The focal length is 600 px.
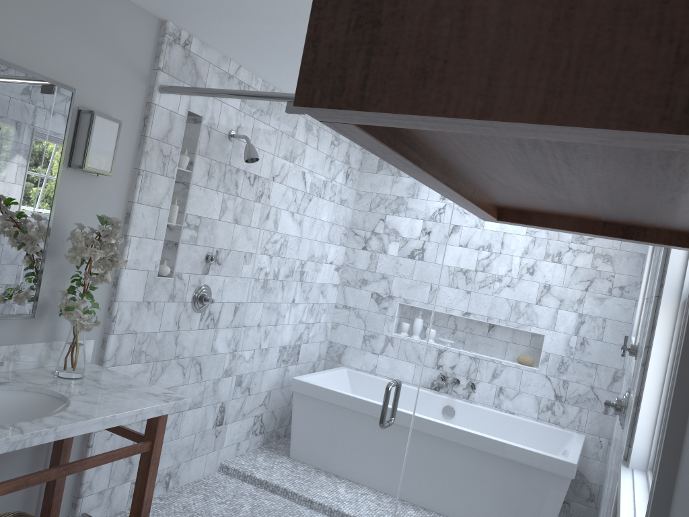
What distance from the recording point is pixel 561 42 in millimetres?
351

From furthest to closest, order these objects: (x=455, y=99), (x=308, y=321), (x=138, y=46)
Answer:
1. (x=308, y=321)
2. (x=138, y=46)
3. (x=455, y=99)

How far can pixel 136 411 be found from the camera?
2.27 metres

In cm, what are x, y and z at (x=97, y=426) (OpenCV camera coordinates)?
(-88, 59, 211)

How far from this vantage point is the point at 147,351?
207 inches

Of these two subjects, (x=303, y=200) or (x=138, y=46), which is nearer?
(x=138, y=46)

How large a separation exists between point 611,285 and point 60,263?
5.53m

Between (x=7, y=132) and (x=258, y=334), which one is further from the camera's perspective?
(x=258, y=334)

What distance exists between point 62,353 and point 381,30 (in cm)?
249

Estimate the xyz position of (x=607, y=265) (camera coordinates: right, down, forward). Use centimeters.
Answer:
(283, 8, 643)

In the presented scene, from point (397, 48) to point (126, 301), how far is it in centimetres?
550

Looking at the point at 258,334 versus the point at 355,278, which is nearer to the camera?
the point at 258,334

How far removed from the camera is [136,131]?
2.86m

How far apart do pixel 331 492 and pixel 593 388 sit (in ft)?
9.33

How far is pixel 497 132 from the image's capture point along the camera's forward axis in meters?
0.39

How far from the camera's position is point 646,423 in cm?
179

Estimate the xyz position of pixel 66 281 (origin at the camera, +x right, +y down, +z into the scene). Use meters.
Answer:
(-1.23, 0.10, 2.65)

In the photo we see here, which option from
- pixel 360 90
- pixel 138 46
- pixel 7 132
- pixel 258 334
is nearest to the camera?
pixel 360 90

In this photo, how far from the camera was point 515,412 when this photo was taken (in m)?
5.77

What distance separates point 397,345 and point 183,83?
12.8ft

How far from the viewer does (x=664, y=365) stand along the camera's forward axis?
1.78m

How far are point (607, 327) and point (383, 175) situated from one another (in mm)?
3066

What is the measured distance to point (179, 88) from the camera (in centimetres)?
283
